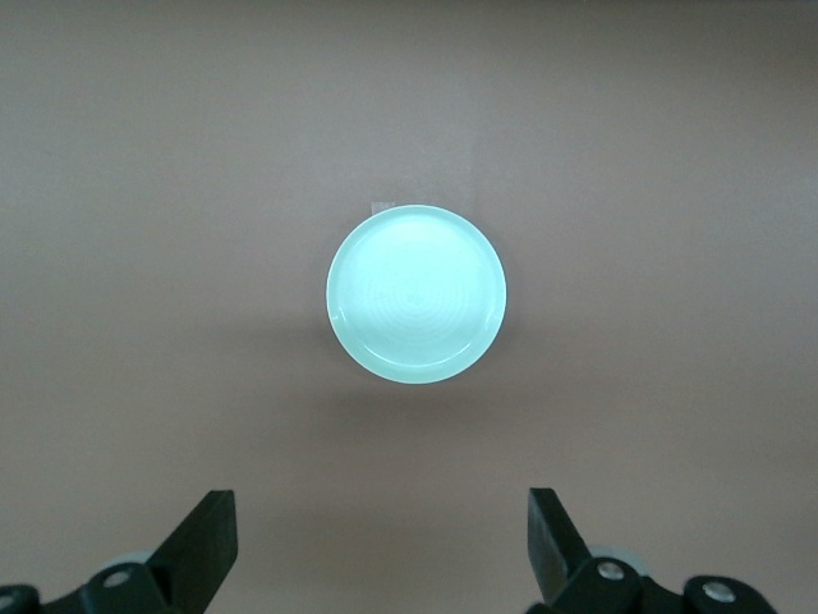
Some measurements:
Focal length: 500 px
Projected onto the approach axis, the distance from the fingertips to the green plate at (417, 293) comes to 365 millimeters.
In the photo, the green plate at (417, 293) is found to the right of the gripper.
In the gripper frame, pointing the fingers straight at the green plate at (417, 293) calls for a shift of 14 millimeters to the right and 50 millimeters up.
